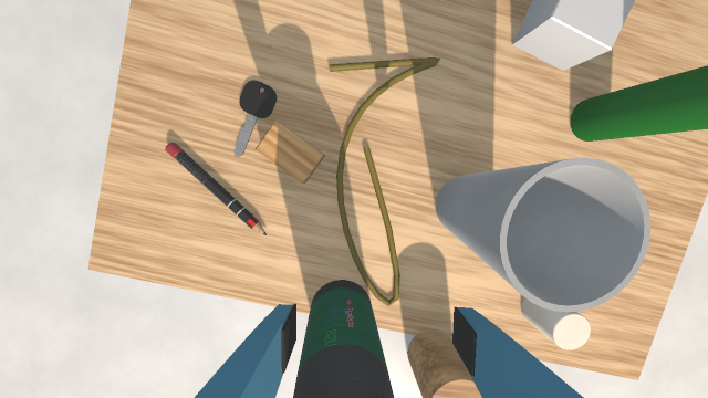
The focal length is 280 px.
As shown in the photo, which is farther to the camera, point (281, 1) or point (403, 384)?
point (403, 384)

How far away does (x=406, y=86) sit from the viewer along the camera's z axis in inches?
8.32

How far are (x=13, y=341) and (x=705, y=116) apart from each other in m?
0.477

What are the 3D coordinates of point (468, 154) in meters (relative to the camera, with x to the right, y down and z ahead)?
(0.091, -0.035, 0.220)

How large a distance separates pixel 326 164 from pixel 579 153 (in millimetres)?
204

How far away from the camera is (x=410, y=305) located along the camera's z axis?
0.759ft

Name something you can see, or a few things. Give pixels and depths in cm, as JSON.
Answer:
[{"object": "cylinder", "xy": [439, 367], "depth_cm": 19.2}, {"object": "cup", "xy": [552, 228], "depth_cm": 16.5}, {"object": "block", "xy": [290, 152], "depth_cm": 19.0}, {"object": "pencil", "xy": [214, 187], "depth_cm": 20.3}, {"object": "bottle", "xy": [342, 347], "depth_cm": 14.0}, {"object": "key", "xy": [254, 110], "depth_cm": 20.4}]

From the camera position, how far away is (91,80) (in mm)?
199

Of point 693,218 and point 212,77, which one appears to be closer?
point 212,77

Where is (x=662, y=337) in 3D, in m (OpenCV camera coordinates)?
(0.277, 0.125, 0.250)

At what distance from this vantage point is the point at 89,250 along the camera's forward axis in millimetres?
212

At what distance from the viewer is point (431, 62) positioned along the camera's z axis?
0.206 metres

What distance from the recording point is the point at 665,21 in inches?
8.55

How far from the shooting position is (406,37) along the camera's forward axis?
20.7 cm

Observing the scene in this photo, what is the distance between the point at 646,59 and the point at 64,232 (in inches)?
18.50

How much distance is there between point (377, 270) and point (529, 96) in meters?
0.182

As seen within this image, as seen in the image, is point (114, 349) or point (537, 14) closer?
point (537, 14)

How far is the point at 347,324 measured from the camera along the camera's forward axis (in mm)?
161
